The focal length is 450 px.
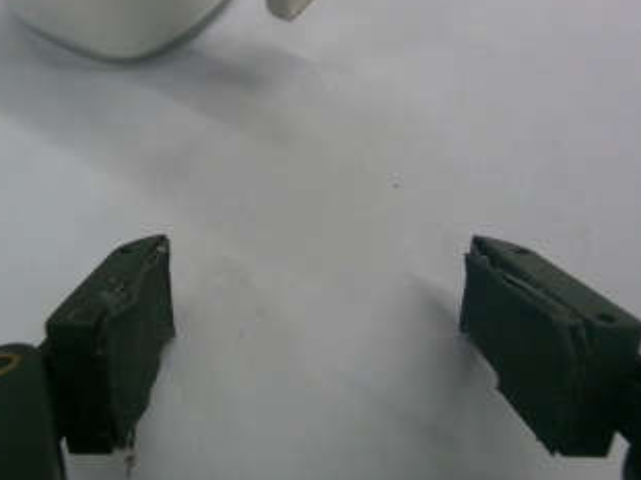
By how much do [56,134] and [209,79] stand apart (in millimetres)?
58

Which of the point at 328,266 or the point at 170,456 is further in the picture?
the point at 328,266

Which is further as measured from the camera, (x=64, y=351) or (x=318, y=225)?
(x=318, y=225)

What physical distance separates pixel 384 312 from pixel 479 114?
8.7cm

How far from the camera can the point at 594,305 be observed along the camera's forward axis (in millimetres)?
76

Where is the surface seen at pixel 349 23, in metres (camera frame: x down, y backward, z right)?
(-0.089, -0.185, 0.011)

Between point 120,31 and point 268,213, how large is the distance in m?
0.09

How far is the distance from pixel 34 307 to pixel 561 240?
16.2cm

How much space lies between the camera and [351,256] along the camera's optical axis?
5.44 inches

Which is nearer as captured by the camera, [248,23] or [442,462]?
[442,462]

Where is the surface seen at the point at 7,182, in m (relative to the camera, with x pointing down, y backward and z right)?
(-0.019, -0.137, -0.103)

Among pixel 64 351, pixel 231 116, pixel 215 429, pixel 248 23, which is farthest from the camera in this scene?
pixel 248 23

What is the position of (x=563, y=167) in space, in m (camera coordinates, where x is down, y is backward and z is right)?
(-0.025, -0.162, 0.083)

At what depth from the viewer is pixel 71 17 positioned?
15.9 cm

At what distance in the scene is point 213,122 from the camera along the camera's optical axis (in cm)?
15.7

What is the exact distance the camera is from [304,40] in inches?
7.04

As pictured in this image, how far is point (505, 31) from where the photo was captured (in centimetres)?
19.2

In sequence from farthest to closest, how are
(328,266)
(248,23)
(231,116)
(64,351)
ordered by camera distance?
(248,23) → (231,116) → (328,266) → (64,351)

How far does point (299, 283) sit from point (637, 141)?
135 millimetres

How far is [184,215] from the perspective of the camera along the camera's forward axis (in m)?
0.14

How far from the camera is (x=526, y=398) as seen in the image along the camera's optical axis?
3.26 inches

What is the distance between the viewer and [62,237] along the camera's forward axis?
0.13 metres
